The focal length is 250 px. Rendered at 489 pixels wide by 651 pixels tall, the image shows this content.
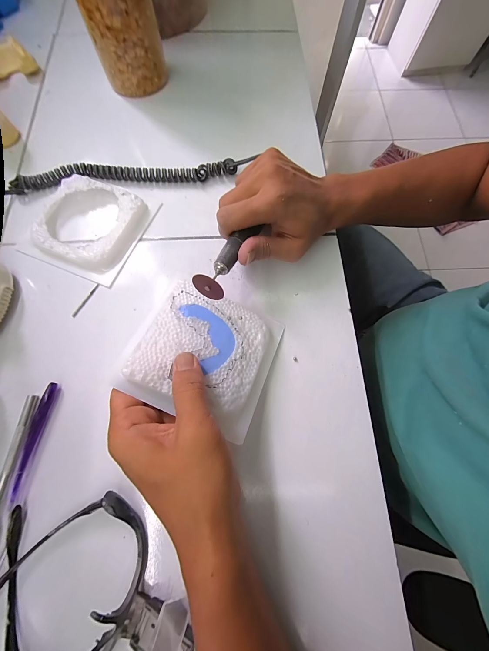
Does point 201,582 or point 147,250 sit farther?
point 147,250

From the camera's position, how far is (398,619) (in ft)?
0.68

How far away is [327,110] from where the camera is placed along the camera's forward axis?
1265 mm

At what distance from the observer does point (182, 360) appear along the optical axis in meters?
0.20

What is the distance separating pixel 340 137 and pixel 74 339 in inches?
68.92

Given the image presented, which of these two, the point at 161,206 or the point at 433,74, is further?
the point at 433,74

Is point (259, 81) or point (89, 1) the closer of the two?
point (89, 1)

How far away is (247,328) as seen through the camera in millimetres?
246

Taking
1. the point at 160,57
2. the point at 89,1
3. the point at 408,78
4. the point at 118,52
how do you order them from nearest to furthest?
the point at 89,1 < the point at 118,52 < the point at 160,57 < the point at 408,78

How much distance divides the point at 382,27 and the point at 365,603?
3019 mm

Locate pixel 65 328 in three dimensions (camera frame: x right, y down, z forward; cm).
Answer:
(-18.9, 0.3, 27.0)

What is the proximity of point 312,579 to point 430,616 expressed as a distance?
0.23 metres

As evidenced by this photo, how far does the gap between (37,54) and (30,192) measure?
11.31 inches

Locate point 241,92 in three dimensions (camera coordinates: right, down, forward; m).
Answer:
(-0.005, -0.359, 0.392)

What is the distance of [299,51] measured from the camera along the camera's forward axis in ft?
1.40

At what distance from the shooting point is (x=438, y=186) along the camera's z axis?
0.30 m

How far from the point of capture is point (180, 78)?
1.279 ft

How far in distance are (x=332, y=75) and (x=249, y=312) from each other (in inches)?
59.40

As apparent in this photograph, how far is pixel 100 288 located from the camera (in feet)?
0.93

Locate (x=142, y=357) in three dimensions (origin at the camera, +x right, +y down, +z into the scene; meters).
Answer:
(-0.082, 0.026, 0.206)

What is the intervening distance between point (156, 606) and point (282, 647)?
9.8cm

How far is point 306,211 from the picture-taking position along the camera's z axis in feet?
0.81

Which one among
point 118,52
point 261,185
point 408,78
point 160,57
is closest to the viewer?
point 261,185
